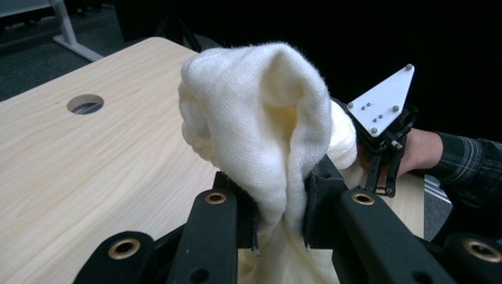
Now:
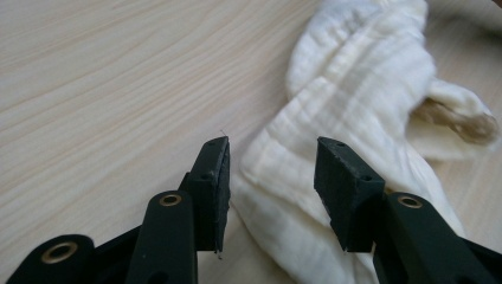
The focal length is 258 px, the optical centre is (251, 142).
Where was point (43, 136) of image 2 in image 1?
[78, 255]
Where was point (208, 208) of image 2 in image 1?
on the gripper
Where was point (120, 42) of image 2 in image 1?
[109, 180]
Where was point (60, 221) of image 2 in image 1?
out of view
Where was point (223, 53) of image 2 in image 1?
[176, 177]
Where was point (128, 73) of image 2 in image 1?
[121, 202]
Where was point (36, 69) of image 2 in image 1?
[59, 210]
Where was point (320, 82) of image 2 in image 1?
hidden
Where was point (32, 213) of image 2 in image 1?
out of view
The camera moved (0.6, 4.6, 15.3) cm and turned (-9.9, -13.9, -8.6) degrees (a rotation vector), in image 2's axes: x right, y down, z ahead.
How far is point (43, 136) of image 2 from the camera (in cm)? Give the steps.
In image 1: (78, 255)
Lens distortion: small
With the camera's turn undone = (78, 255) rotated by (9.9, 13.9, 8.6) degrees = (154, 177)
Parallax in x = 154 − 43 = 111 px
Pixels from centre = 154 − 251 = -97 px
Depth = (focal length × move right − pixels from centre × move ahead) / parallax = (258 × 0.6 − (-97) × 15.3) / 111 = (154.8 − (-1484.1)) / 111 = 1638.9 / 111 = 14.8 cm
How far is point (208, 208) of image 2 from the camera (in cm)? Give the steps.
In image 1: it moves with the camera, so can't triangulate
Estimated depth ≈ 7.3 cm
